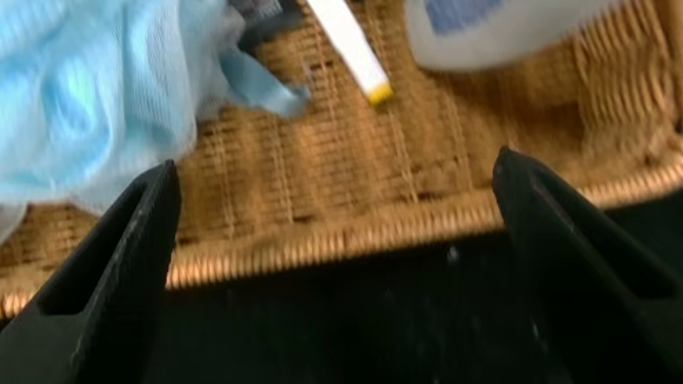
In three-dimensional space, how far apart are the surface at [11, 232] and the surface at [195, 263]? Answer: 12.0cm.
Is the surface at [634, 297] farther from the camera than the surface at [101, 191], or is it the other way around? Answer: The surface at [101, 191].
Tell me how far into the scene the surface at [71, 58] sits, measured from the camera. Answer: 12.4cm.
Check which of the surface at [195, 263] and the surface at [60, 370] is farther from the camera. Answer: The surface at [195, 263].
